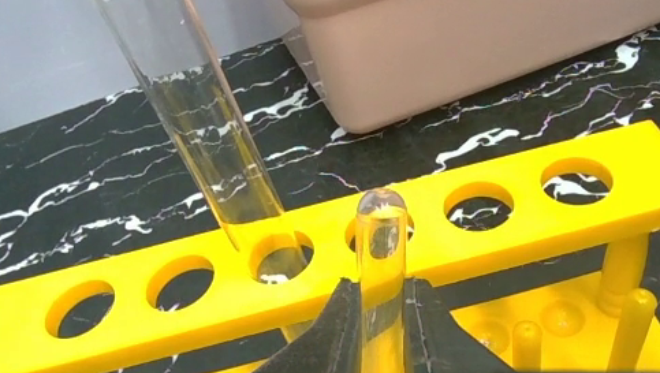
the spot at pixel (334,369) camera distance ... 8.7 centimetres
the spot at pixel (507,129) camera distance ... 34.5 centimetres
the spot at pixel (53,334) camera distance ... 18.8 centimetres
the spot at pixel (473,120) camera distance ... 35.7 centimetres
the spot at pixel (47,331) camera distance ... 18.6 centimetres
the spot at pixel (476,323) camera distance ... 24.1 centimetres
